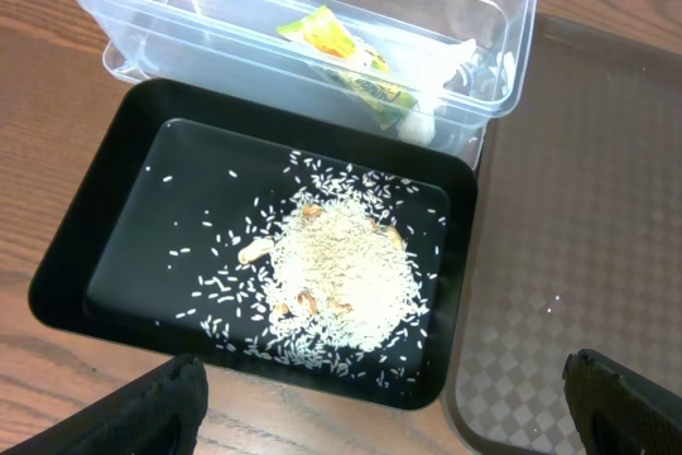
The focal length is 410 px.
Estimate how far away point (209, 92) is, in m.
0.308
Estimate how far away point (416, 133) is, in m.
0.324
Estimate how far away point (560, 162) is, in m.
0.378
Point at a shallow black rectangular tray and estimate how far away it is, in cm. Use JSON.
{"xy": [162, 105], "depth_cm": 32.2}
